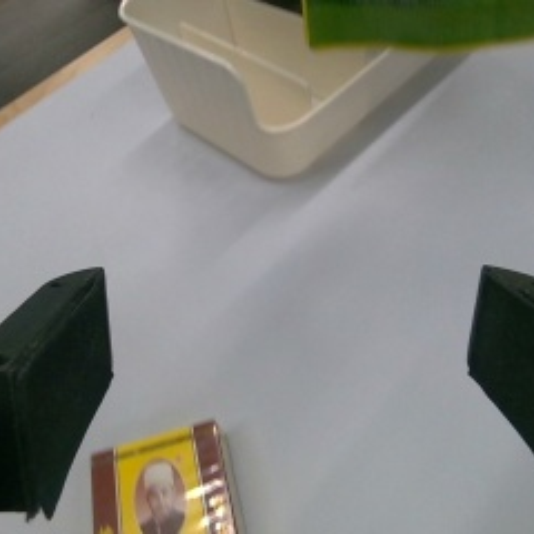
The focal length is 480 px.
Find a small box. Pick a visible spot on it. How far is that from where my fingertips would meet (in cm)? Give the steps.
Where the fingertips would meet: pixel (280, 299), depth ≈ 11.4 cm
Small box: pixel (161, 477), depth ≈ 20.5 cm
Ahead = object depth − fingertip depth = 20.5 − 11.4 = 9.1 cm
Right of the fingertips ≈ -4.3 cm
Down from the fingertips ≈ 8.2 cm
Distance = √(ahead² + right² + down²) = √(9.1² + (-4.3)² + 8.2²) = 13.0 cm
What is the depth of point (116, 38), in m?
0.50
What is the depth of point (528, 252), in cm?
25.8
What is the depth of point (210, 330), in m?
0.27
